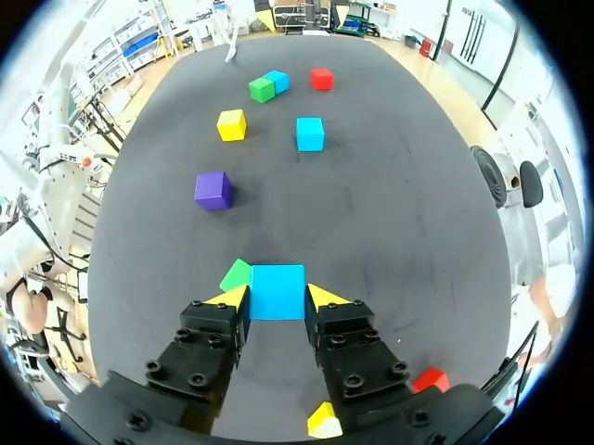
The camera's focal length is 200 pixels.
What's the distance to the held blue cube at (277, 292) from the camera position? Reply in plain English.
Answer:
The camera is separated from the held blue cube at (277, 292) by 3.9 in.
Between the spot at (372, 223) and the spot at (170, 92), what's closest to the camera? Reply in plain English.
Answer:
Weighing the spot at (372, 223) against the spot at (170, 92) for camera distance, the nearer is the spot at (372, 223).
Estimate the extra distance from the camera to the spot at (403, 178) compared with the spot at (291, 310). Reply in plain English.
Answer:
The front-to-back separation from the spot at (291, 310) back to the spot at (403, 178) is 4.6 in.
